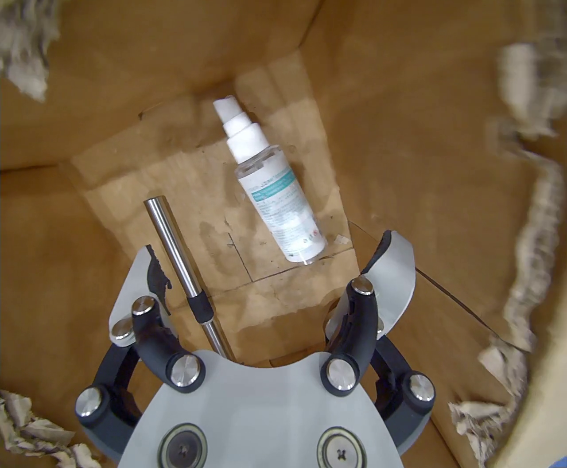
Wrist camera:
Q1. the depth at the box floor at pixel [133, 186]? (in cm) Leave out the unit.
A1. 18.4

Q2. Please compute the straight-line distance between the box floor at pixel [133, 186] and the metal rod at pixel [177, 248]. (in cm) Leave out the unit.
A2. 6.6

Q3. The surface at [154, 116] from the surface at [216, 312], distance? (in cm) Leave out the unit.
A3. 19.9

